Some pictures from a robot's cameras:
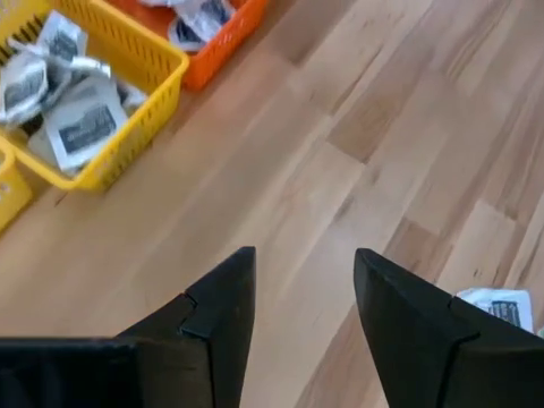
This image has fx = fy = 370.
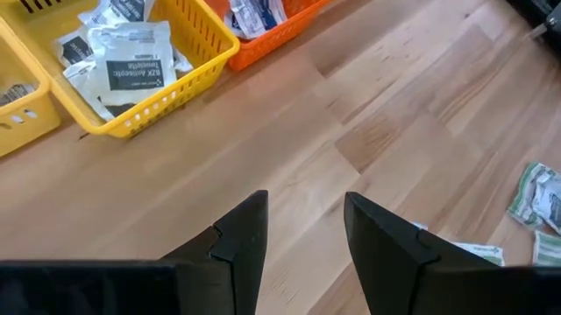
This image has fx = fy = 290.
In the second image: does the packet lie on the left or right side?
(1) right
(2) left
(2) left
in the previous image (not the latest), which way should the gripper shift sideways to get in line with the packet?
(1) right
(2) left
(2) left
